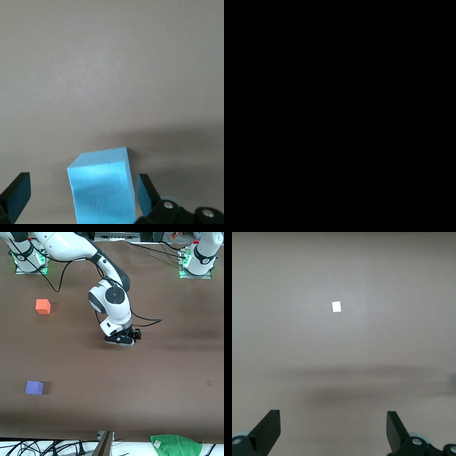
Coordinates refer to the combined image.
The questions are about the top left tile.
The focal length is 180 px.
With the gripper as reference, the blue block at (101,188) sits to the right.
For the arm to point straight at the blue block at (101,188), its up/down shift in the gripper's own frame is 1 cm down.
The estimated depth of the blue block at (101,188) from the camera is 17 cm.
